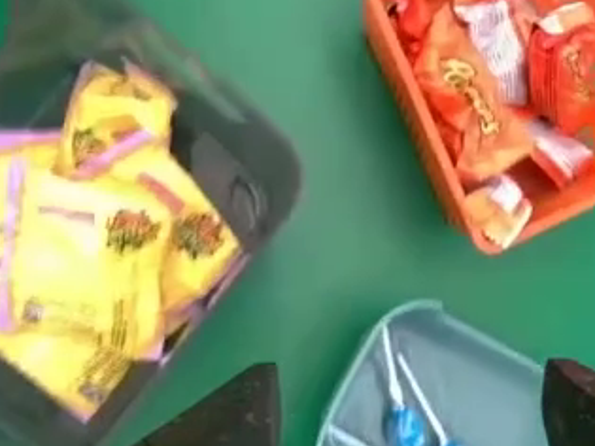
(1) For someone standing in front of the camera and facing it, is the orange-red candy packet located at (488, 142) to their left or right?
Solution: left
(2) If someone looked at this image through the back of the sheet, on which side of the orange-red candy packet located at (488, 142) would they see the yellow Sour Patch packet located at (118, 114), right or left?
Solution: right
